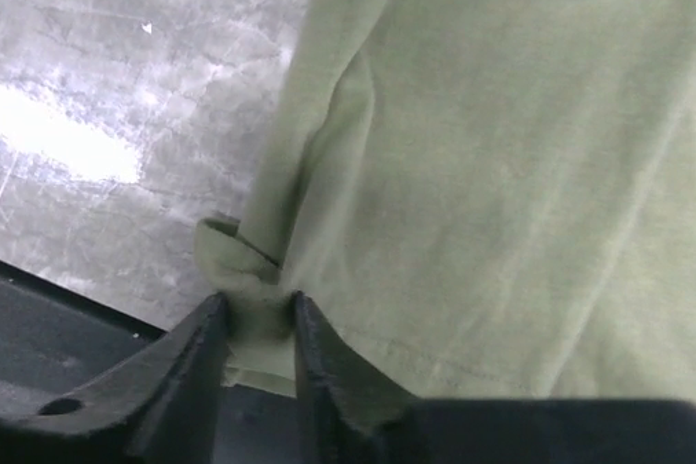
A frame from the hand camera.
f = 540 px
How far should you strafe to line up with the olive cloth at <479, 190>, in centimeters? 6.8 cm right.
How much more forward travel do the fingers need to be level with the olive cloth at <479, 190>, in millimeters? 41 mm.
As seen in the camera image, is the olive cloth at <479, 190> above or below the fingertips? Above.
